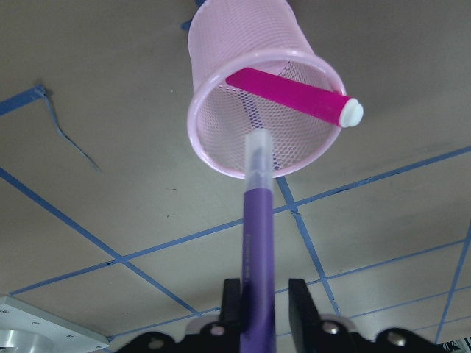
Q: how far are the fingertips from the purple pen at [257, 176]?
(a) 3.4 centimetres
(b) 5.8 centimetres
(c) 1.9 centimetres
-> (b) 5.8 centimetres
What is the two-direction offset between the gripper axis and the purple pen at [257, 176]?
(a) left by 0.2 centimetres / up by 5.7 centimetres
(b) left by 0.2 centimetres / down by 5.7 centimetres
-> (a) left by 0.2 centimetres / up by 5.7 centimetres
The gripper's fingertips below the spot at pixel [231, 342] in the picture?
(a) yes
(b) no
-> (b) no
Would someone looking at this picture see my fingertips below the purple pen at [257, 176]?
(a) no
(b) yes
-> (b) yes
